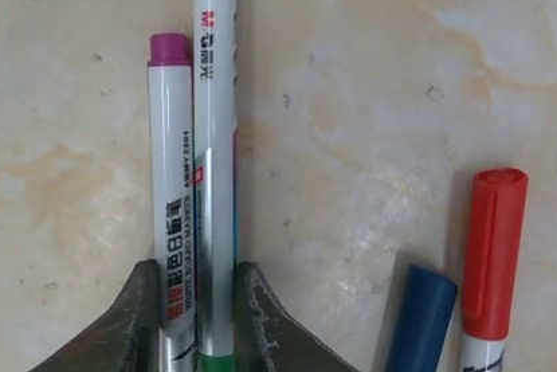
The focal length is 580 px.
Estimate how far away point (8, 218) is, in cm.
15.2
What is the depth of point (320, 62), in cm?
14.2
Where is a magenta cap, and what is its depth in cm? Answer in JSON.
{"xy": [169, 43], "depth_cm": 13.6}
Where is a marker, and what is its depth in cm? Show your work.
Position in the image: (497, 184)
Opposite edges: (464, 281), (513, 287)
Apparent size = √((513 - 464)² + (287 - 281)²) = 49 px
Real size ≈ 1.1 cm
Depth = focal length · real size / apparent size = 580 · 1.1 / 49 = 13.0 cm
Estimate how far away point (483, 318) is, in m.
0.14
